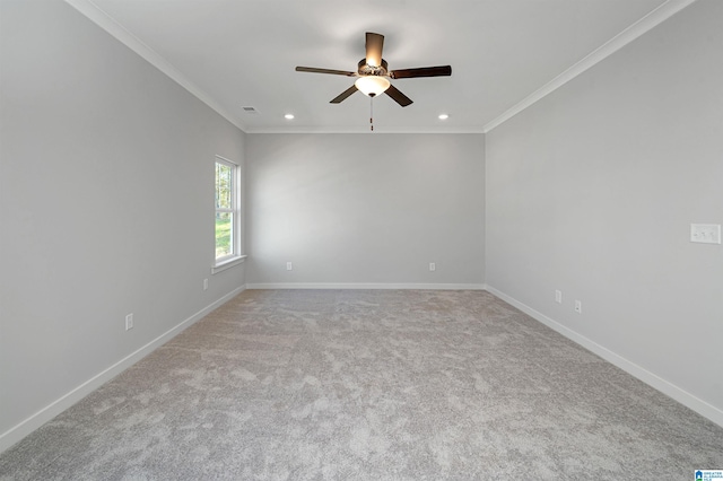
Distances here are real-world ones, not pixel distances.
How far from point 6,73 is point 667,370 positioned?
4224 mm

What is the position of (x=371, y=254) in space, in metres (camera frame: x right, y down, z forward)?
(0.16, 0.23, 5.03)

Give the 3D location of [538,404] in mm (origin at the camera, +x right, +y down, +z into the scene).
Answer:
(1101, 1024, 1919)

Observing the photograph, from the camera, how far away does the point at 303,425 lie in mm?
1729

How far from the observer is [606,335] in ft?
8.40

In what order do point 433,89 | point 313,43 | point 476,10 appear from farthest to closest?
point 433,89 → point 313,43 → point 476,10

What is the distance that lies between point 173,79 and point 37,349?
249 cm

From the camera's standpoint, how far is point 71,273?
1.93 meters

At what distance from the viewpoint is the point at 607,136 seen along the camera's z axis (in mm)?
2547

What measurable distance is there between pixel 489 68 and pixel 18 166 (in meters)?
3.49

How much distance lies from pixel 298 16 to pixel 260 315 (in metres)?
3.00

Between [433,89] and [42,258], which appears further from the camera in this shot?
[433,89]

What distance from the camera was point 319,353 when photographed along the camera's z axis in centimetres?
265

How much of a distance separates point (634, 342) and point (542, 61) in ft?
8.05

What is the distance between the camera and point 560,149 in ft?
10.3

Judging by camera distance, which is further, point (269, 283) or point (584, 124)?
point (269, 283)

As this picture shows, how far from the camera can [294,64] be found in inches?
111

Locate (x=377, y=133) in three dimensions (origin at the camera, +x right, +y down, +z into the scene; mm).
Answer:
(264, -1719, 4961)

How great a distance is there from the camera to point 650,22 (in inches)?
84.0

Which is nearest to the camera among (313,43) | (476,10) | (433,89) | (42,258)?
(42,258)

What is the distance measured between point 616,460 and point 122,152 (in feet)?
11.8

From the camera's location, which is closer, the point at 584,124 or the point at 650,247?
the point at 650,247

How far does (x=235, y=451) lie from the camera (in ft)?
5.01
